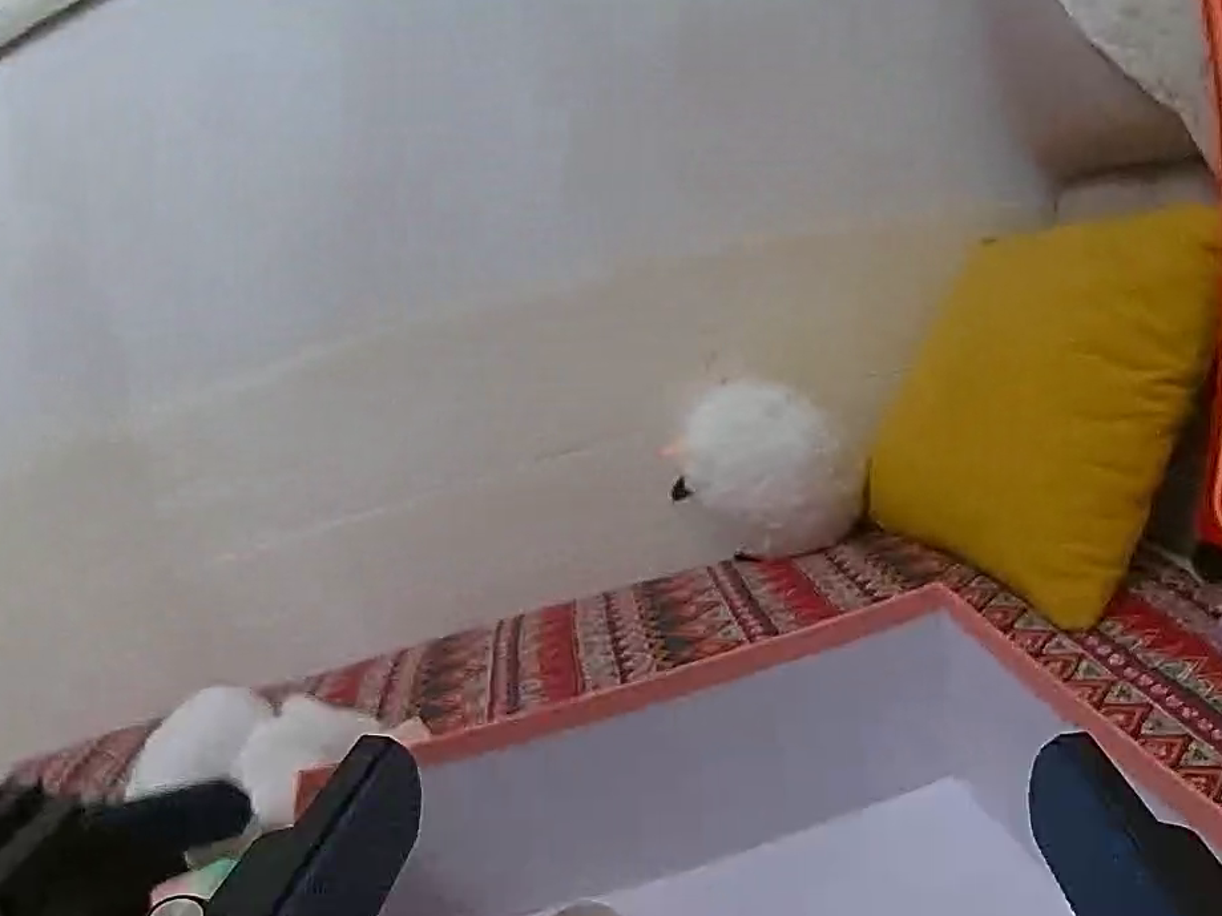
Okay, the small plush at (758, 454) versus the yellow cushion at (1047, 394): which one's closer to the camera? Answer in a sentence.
Looking at the small plush at (758, 454) and the yellow cushion at (1047, 394), the camera sits closer to the yellow cushion.
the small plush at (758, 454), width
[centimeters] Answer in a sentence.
The span of the small plush at (758, 454) from edge to edge is 19.6 cm.
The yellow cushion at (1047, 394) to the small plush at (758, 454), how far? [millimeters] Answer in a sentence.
In the real scene, the yellow cushion at (1047, 394) and the small plush at (758, 454) are separated by 273 mm, point to point.
